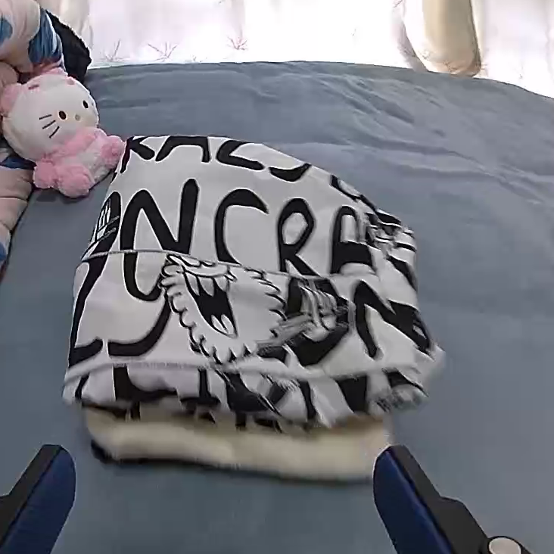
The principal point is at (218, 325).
Relative to the camera, where is the plush toy? Axes are x right, y down, z forward; units are centimeters. [-24.4, -31.3, 59.0]
